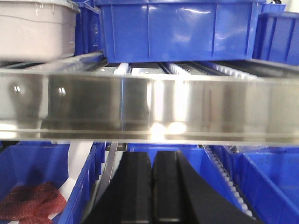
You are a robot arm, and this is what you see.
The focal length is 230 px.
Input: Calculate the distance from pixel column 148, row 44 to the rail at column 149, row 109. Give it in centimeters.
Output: Roughly 38.9cm
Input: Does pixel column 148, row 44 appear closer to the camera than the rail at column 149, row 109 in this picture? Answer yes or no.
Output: No
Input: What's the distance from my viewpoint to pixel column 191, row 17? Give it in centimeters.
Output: Roughly 64.4cm
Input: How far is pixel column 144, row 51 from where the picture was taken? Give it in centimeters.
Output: Roughly 67.1cm
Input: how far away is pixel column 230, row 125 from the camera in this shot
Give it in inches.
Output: Roughly 12.9in
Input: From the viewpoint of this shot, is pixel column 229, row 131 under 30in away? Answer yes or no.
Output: Yes
